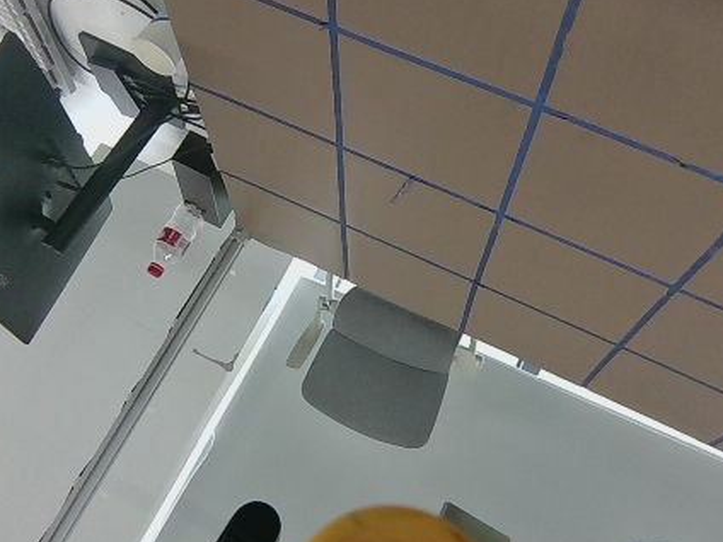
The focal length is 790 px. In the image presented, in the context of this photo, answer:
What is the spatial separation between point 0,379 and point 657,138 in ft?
8.009

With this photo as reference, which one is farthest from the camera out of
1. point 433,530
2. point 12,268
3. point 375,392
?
point 375,392

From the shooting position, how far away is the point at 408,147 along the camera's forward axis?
3.344 ft

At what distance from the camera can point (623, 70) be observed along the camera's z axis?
0.738 meters

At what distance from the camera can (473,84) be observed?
0.853 m

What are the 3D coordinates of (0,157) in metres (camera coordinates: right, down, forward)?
(-0.527, -0.166, 1.153)

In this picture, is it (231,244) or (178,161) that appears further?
(231,244)

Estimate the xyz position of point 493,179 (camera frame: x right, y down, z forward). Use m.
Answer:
(0.165, -0.114, 0.997)

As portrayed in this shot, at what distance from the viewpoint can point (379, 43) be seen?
0.865m

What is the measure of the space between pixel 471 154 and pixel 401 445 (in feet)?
4.914

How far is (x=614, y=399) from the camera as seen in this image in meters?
1.434

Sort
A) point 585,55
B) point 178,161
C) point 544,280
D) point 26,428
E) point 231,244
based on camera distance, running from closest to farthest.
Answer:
point 585,55
point 544,280
point 178,161
point 231,244
point 26,428

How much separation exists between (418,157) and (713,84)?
15.79 inches

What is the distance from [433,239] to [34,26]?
30.12 inches

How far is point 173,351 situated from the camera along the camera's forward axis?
1.455m

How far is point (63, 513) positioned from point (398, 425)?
1176mm

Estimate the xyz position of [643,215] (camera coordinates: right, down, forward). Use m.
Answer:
(0.323, -0.063, 0.918)

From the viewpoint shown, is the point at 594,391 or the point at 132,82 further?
the point at 594,391

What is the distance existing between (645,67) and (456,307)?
735mm

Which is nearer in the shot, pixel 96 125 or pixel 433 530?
pixel 433 530

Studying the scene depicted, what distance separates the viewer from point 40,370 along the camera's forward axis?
2650 millimetres

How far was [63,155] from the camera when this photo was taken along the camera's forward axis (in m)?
1.304

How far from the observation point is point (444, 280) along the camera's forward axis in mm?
1330
